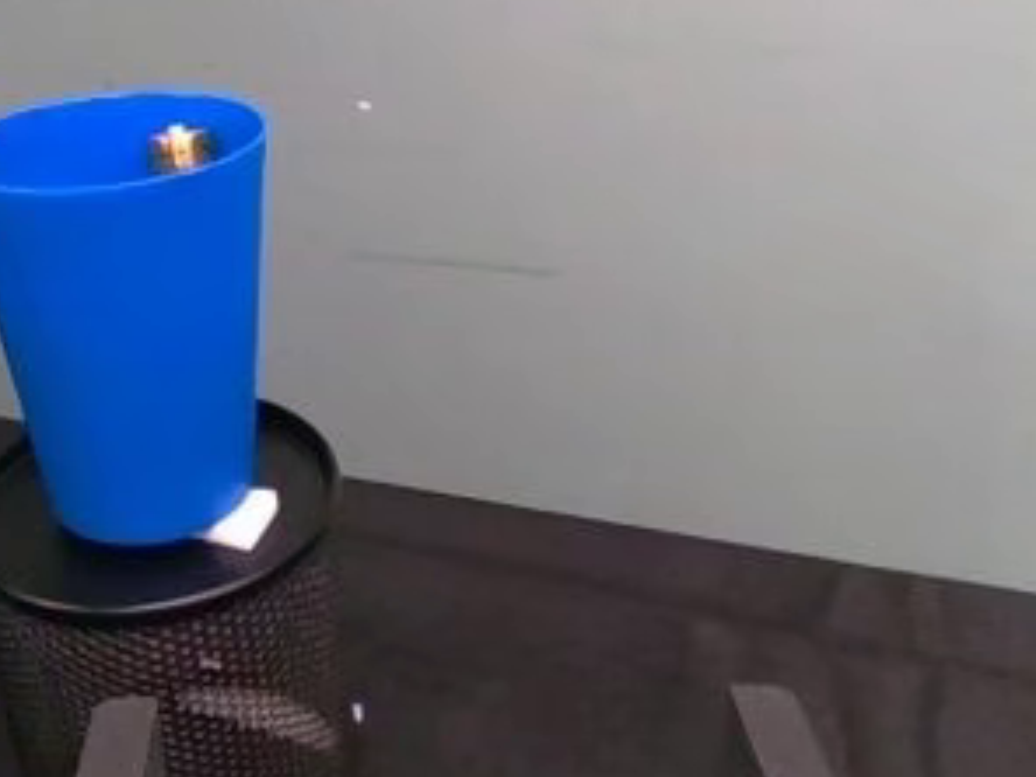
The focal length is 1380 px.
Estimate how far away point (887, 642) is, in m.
0.400
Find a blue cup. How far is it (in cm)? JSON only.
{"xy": [113, 260], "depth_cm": 24.8}
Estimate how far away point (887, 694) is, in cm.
38.0
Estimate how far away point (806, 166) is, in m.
0.689
